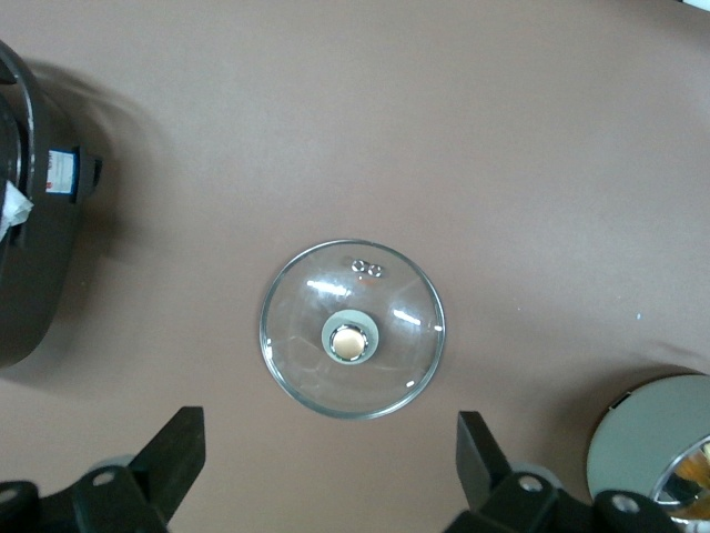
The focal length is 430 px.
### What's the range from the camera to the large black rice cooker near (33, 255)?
44.7 cm

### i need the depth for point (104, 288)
56.8 cm

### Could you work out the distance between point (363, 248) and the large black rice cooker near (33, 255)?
36.2 cm

